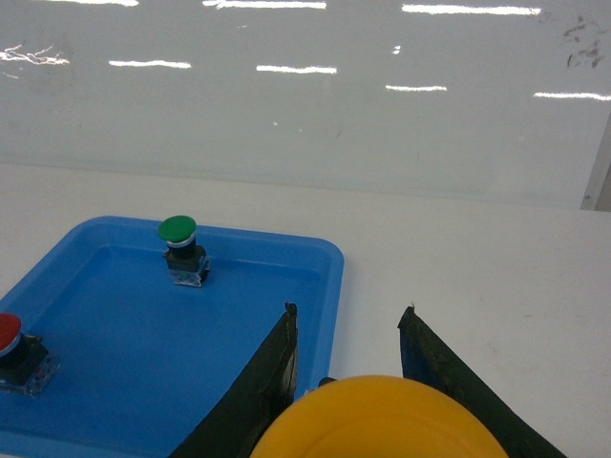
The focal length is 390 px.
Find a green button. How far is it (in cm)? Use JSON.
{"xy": [175, 229], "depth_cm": 37.8}
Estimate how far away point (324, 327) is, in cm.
34.3
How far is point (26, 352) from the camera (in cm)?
30.8
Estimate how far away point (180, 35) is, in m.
0.530
